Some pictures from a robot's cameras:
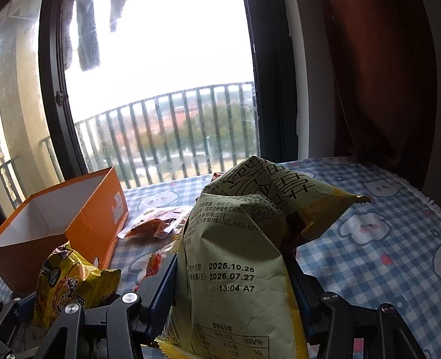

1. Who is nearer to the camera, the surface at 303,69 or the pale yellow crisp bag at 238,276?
The pale yellow crisp bag at 238,276, it seems.
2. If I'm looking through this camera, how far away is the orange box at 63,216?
Close to 42.0 cm.
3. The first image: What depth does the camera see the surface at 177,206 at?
I'd estimate 44.7 cm.
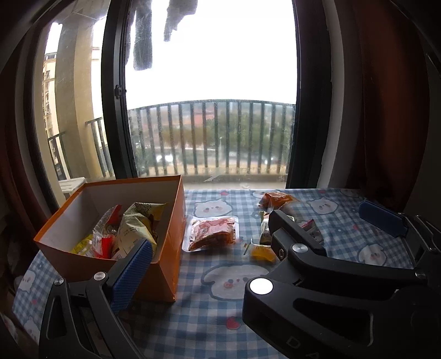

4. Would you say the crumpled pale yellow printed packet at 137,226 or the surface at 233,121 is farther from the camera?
The surface at 233,121, I'd say.
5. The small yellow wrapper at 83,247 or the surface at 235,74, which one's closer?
The small yellow wrapper at 83,247.
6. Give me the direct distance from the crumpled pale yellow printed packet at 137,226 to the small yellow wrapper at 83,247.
approx 18.0 cm
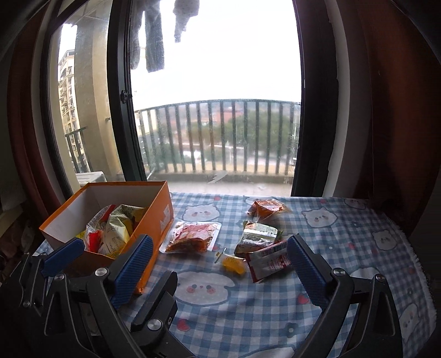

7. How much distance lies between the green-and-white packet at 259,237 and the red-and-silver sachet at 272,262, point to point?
It's about 6.5 cm.
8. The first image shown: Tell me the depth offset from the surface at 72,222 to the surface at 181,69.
The gap is 43.0 cm.
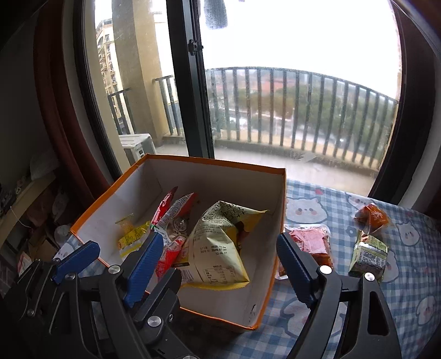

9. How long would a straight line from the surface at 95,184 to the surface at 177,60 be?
They're about 104.5 cm apart.
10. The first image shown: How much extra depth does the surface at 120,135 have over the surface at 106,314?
66.0 cm more distance.
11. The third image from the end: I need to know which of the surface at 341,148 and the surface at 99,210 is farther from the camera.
the surface at 341,148
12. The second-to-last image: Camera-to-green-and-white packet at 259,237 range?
34.2 cm.
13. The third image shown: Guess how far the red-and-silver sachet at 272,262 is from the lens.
Estimated at 29.0 cm.
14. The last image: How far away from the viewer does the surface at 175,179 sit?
Estimated at 37.0 cm.
